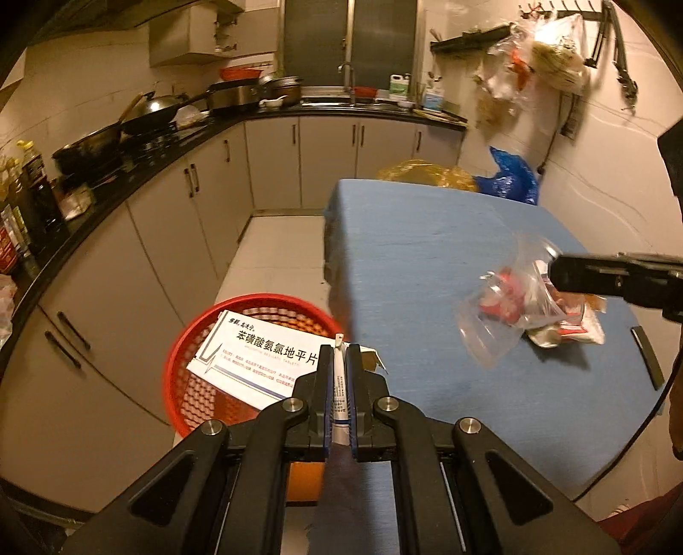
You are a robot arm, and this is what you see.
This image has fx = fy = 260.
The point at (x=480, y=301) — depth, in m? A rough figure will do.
0.30 m

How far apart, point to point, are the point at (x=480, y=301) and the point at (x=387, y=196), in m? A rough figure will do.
0.35 m

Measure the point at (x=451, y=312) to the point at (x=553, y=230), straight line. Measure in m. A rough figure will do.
0.55 m

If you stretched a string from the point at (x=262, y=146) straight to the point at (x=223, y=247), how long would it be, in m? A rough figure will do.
0.72 m

